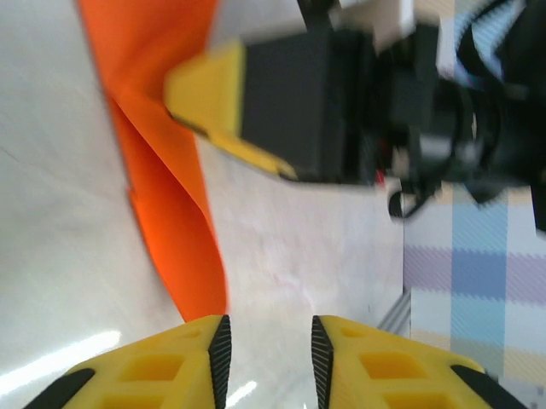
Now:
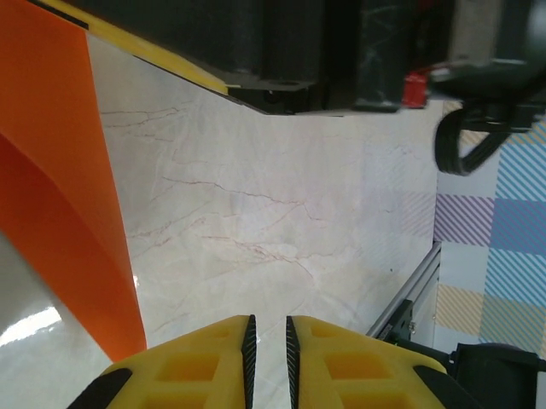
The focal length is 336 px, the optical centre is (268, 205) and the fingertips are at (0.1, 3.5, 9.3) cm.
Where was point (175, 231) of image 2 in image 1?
[229, 257]
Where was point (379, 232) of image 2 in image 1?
[358, 274]
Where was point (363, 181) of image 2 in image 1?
[345, 234]
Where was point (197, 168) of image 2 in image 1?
[243, 216]
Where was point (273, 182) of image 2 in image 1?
[286, 230]
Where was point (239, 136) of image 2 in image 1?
[267, 197]
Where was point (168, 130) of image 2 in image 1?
[230, 192]
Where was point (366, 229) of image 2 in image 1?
[349, 271]
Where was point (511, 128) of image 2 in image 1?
[425, 194]
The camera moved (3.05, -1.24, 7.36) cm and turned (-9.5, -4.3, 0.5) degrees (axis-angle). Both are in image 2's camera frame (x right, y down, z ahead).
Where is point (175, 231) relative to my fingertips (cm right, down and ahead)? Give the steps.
Same point in image 1: (229, 257)
Lens distortion: small
Corrected for the turn = (229, 257) rotated by (9.5, 4.3, -0.5) degrees = (255, 201)
Parallax in x = 255 - 175 = 80 px
Pixels from centre = 255 - 268 = -13 px
Depth = (focal length · move right - pixels from centre · move ahead) / parallax = (336 · 3.05 - (-13) · 7.36) / 80 = (1024.8 - (-95.68)) / 80 = 1120.48 / 80 = 14.0 cm
Right of the camera = (x - centre x) · depth / focal length = (175 - 268) · 14.0 / 336 = -3.9 cm
Down from the camera = (y - centre y) · depth / focal length = (231 - 205) · 14.0 / 336 = 1.1 cm
From the fingertips = (right, down, depth) - fingertips = (-3.9, 1.1, 14.0) - (0.1, 3.5, 9.3) = (-4.0, -2.4, 4.7) cm
If I closed now, would that point be between the fingertips? no
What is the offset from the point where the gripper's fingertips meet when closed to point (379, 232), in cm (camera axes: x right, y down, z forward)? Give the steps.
Same point in image 1: (358, 274)
Lens distortion: small
Corrected for the turn = (358, 274) rotated by (9.5, 4.3, -0.5) degrees = (384, 217)
Parallax in y = 217 - 232 = -15 px
Pixels from centre = 217 - 205 = 12 px
Depth = (focal length · move down - pixels from centre · move ahead) / parallax = (336 · (-1.24) - 12 · 7.36) / (-15) = (-416.64 - 88.32) / (-15) = -504.96 / (-15) = 33.7 cm
Right of the camera = (x - centre x) · depth / focal length = (379 - 268) · 33.7 / 336 = 11.1 cm
Down from the camera = (y - centre y) · depth / focal length = (232 - 205) · 33.7 / 336 = 2.7 cm
From the fingertips = (right, down, depth) - fingertips = (11.1, 2.7, 33.7) - (0.1, 3.5, 9.3) = (11.0, -0.8, 24.4) cm
If I closed now, would that point be between the fingertips? no
